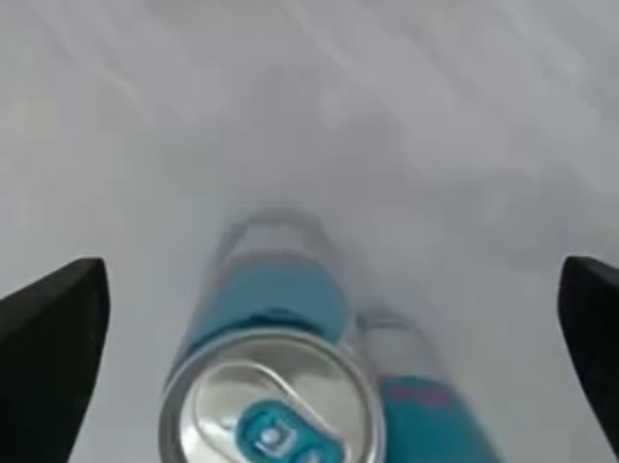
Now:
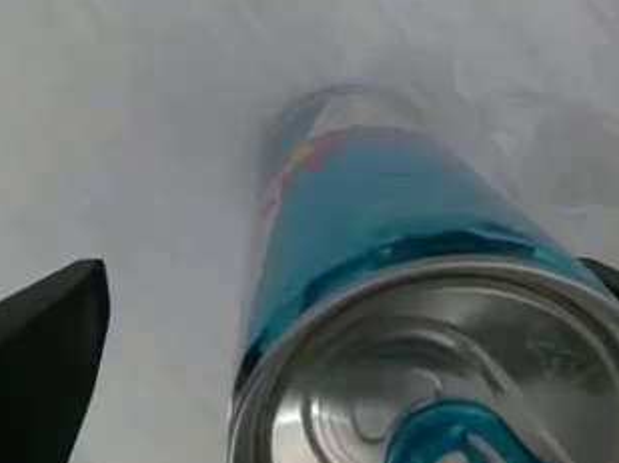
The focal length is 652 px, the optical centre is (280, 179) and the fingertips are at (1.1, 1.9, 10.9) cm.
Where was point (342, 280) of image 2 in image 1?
[208, 342]
